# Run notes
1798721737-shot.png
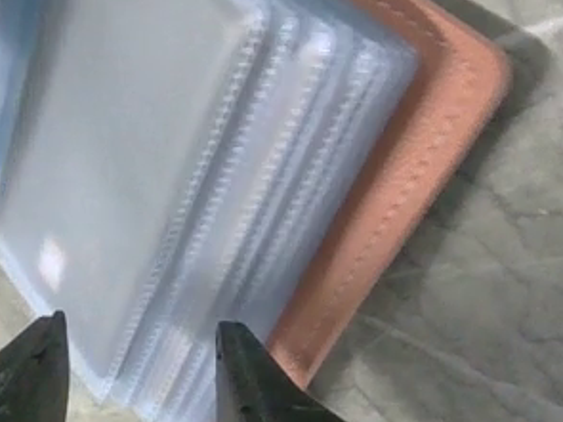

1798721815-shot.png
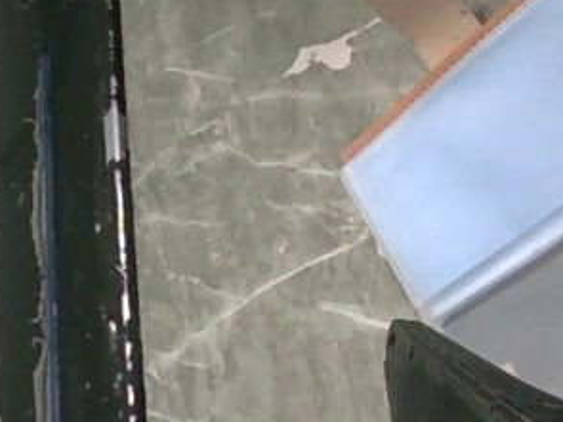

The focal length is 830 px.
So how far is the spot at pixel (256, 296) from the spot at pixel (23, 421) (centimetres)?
~17.1 centimetres

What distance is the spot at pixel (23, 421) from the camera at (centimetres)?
Estimated at 41.7 centimetres.

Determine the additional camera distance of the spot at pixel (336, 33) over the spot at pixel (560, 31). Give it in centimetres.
Roughly 8.5 centimetres.

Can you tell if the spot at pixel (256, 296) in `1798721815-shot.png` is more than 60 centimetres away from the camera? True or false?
False

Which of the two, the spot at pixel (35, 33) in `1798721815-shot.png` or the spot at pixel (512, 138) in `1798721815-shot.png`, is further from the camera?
The spot at pixel (35, 33) in `1798721815-shot.png` is more distant.

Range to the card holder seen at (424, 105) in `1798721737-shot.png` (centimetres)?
Roughly 13.1 centimetres.

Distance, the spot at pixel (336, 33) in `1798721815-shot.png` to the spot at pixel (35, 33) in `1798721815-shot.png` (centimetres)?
approx 23.6 centimetres

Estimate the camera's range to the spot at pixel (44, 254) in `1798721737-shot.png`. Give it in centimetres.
It's about 17.6 centimetres away.

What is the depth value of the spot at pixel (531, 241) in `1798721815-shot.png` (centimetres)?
About 24.0 centimetres from the camera.

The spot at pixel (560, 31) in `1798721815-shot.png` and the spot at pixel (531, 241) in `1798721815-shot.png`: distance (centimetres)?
The distance is about 5.8 centimetres.

